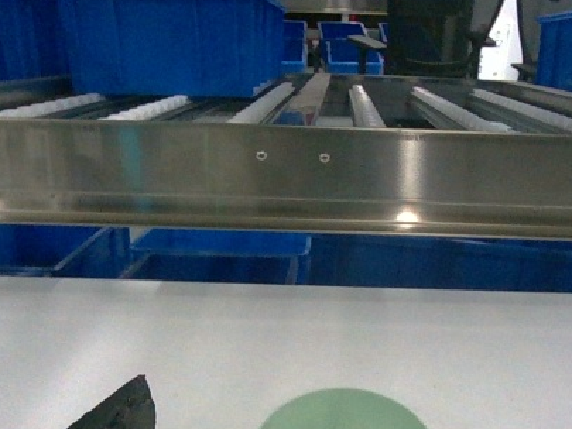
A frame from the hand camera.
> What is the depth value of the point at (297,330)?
Close to 541 mm.
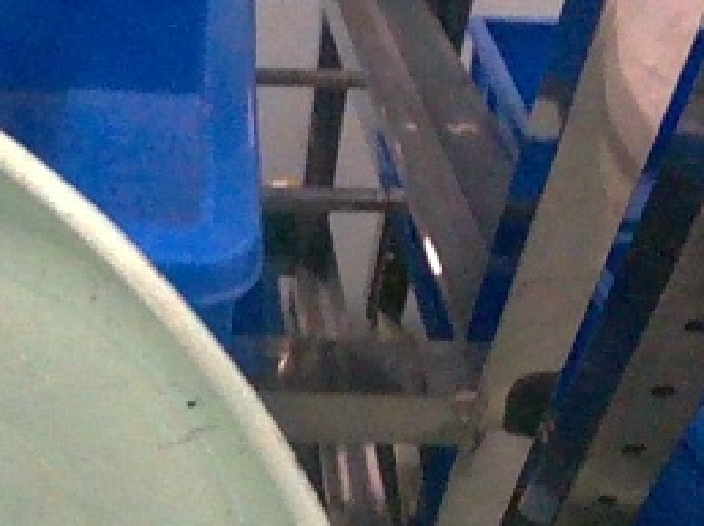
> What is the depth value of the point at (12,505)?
Close to 107 mm.
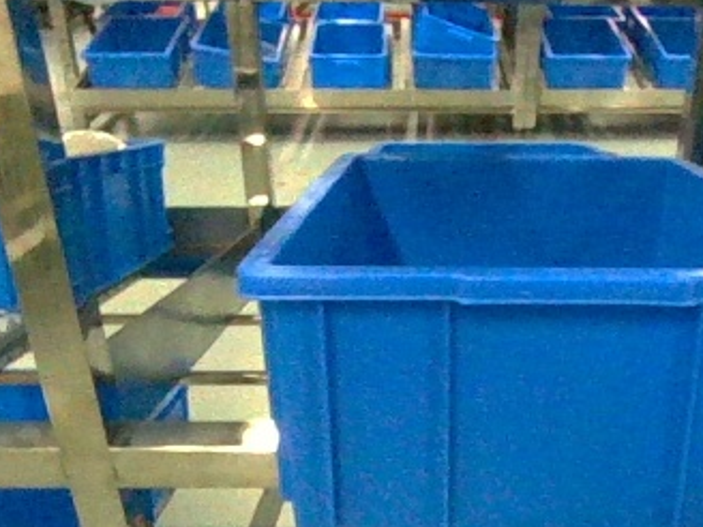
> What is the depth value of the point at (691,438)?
Close to 474 mm.
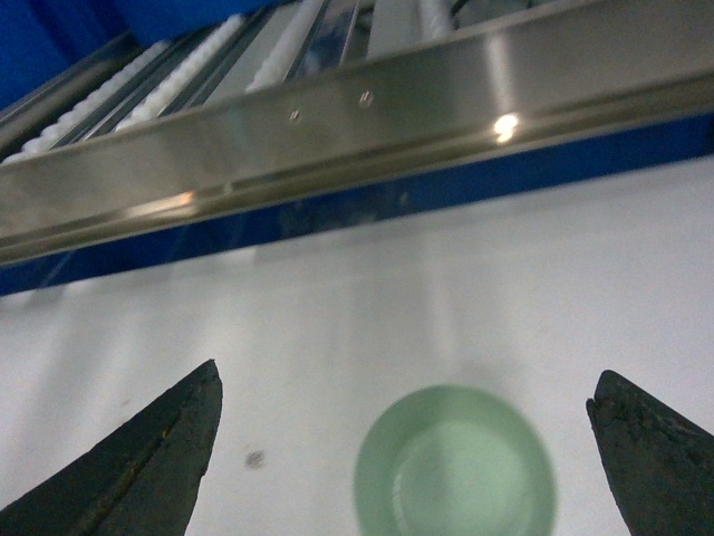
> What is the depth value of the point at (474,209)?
Close to 459 mm.
